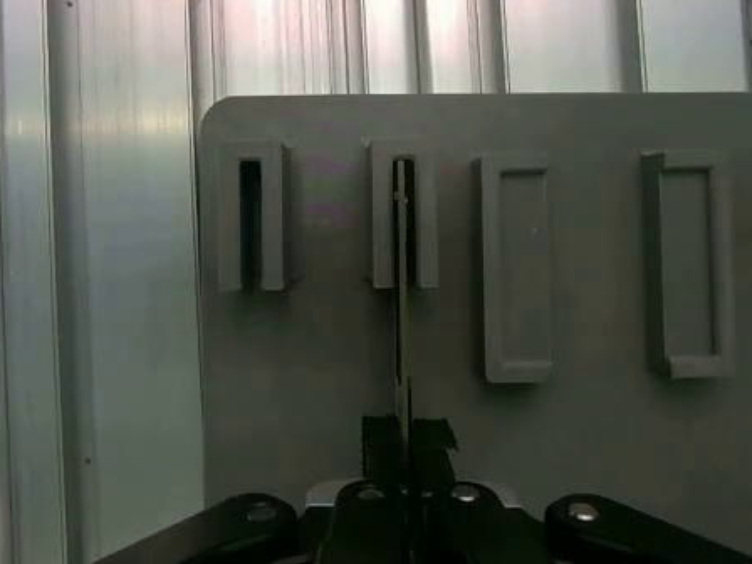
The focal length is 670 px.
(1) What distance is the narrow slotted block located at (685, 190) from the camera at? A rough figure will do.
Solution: 0.17 meters
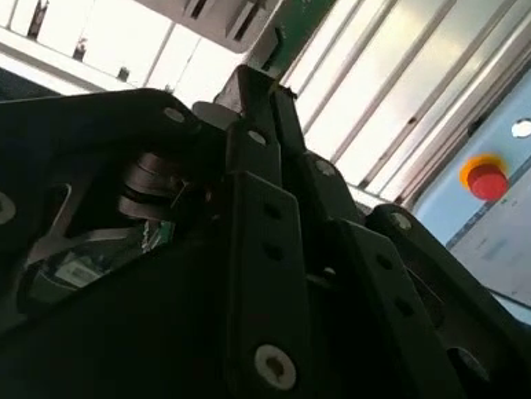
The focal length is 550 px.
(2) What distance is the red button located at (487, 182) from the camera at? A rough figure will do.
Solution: 0.43 meters
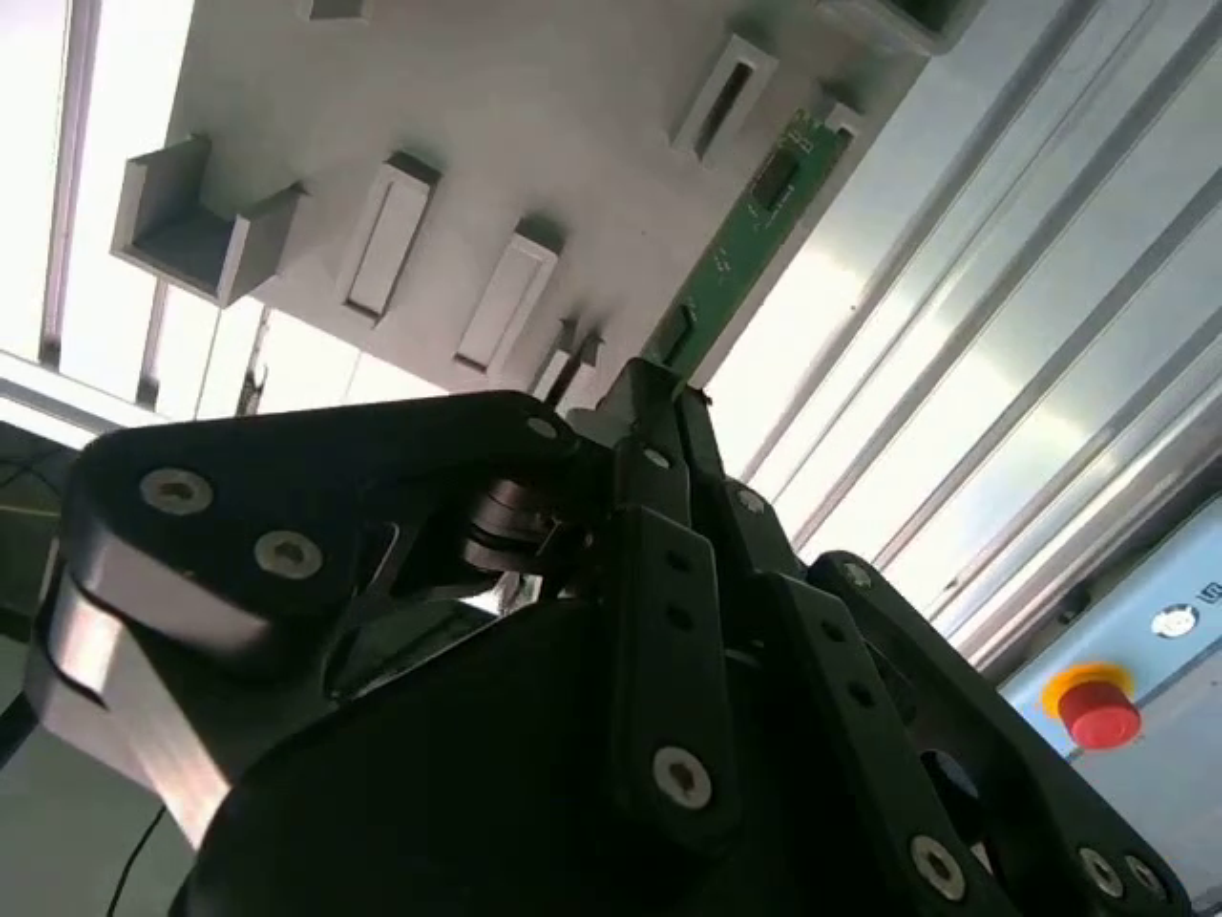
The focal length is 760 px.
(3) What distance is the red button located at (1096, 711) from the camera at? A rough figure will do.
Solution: 0.31 meters
